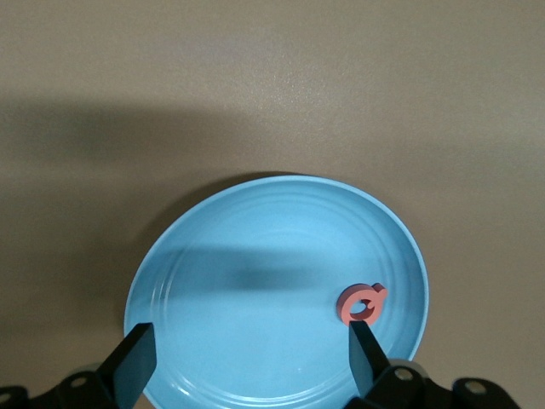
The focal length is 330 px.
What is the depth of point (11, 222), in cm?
19.0
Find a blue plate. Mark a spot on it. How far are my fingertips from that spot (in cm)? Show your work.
Where the fingertips would meet: pixel (252, 325), depth ≈ 16.4 cm
Blue plate: pixel (239, 285), depth ≈ 22.1 cm
Forward = object depth - fingertip depth = 22.1 - 16.4 = 5.7 cm
Right of the fingertips ≈ -1.2 cm
Down from the fingertips ≈ -0.6 cm
Distance = √(forward² + right² + down²) = √(5.7² + (-1.2)² + (-0.6)²) = 5.9 cm
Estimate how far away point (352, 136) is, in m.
0.213
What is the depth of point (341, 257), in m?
0.229
